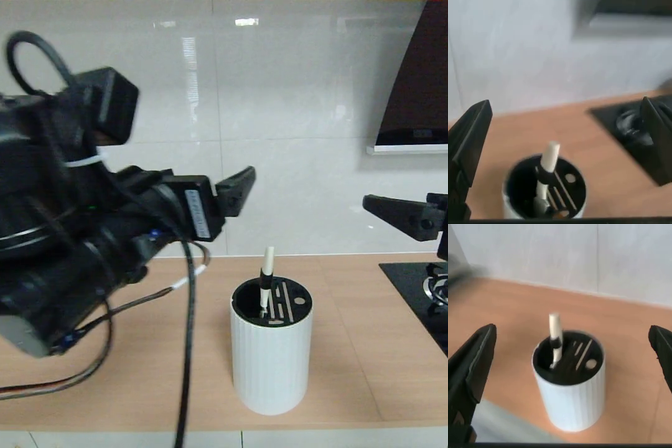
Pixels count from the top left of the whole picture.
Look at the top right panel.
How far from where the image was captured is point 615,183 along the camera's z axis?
2.063 ft

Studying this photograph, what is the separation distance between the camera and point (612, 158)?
2.366 feet

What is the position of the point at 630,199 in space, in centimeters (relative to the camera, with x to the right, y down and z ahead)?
(20.6, 25.7, 59.1)

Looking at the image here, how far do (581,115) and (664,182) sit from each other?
0.41 meters

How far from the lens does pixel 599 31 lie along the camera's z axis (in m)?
0.85

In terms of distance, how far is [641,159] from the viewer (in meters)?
0.74

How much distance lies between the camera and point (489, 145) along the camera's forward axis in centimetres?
66.4

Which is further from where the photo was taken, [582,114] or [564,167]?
[582,114]

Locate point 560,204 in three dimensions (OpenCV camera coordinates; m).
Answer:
(0.001, 0.151, 0.326)

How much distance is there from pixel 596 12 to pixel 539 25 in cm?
20.3

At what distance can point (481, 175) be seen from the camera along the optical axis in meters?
0.57

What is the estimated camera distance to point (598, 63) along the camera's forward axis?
3.134 ft

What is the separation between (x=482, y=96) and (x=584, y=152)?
0.44 m

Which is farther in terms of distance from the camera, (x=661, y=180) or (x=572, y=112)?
(x=572, y=112)

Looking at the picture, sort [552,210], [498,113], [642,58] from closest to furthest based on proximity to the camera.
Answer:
[552,210] → [498,113] → [642,58]

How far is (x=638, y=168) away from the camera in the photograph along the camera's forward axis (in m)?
0.70

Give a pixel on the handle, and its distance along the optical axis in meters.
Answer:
[551,160], 0.273 meters

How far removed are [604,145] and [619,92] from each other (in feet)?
1.60
